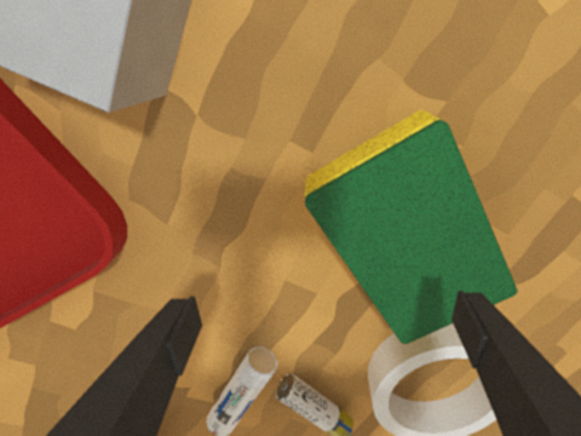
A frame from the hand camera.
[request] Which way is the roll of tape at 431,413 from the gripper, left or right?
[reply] Right
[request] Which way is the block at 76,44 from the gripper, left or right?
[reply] Left
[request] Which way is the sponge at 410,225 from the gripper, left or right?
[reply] Right
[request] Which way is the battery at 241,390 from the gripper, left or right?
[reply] Left
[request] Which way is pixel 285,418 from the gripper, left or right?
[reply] Left
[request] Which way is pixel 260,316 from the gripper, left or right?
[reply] Left
